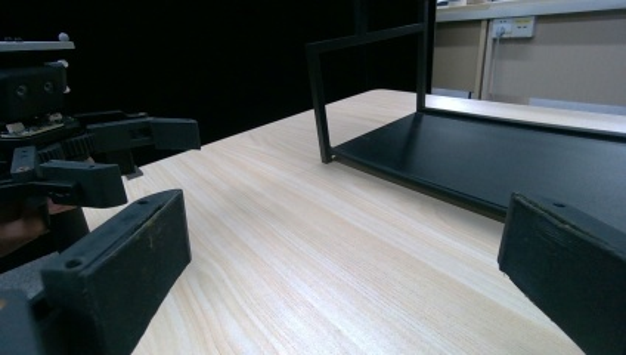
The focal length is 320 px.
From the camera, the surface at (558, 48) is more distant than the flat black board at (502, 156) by 97.8 cm.
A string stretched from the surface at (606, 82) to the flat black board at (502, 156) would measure 135.5 cm.
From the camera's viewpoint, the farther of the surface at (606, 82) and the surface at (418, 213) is the surface at (606, 82).
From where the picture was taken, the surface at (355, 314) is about 19.1 cm away.
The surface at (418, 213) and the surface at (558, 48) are 149.7 cm apart.
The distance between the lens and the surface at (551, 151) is 32.6 cm.
